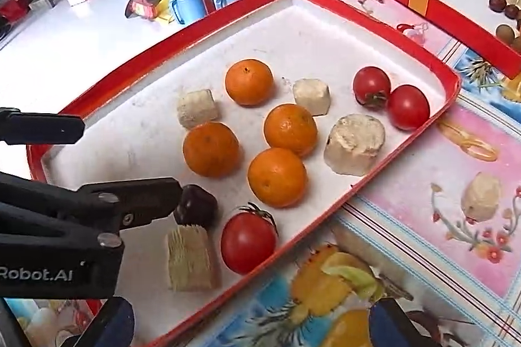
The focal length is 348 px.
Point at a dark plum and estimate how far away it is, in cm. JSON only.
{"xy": [197, 204], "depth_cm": 20.2}
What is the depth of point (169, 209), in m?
0.153
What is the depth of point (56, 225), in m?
0.087
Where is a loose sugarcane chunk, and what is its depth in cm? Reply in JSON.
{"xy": [481, 196], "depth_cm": 17.9}
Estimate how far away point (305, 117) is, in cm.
21.4
